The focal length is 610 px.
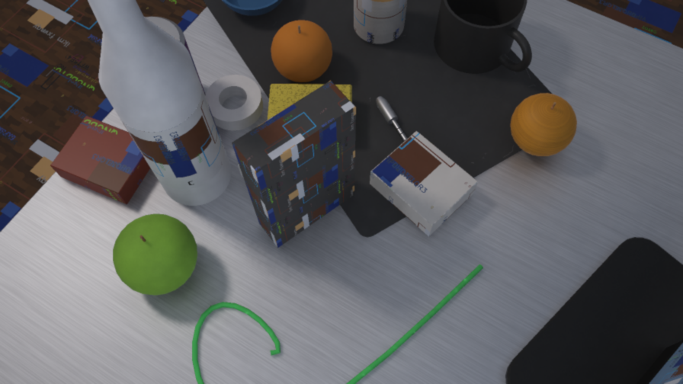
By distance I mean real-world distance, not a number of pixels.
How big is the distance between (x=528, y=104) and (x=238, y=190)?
0.32 metres

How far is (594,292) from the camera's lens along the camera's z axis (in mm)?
593

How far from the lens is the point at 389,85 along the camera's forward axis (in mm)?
712

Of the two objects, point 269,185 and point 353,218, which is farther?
point 353,218

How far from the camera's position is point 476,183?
622 millimetres

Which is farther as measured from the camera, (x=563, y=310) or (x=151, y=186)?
(x=151, y=186)

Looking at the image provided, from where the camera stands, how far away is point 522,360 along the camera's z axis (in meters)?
0.56

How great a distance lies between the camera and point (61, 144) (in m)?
1.55

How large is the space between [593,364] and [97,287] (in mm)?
485

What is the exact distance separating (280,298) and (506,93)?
0.35 meters

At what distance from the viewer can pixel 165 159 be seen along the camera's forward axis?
55.8cm

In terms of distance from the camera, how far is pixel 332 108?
1.637 ft

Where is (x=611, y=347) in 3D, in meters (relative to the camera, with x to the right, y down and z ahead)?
(0.253, 0.145, 0.570)

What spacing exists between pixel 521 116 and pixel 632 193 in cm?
14.8

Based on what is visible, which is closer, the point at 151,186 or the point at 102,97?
the point at 151,186

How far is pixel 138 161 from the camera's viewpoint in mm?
642

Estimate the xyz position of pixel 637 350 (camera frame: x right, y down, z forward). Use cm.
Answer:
(27.7, 14.8, 56.8)
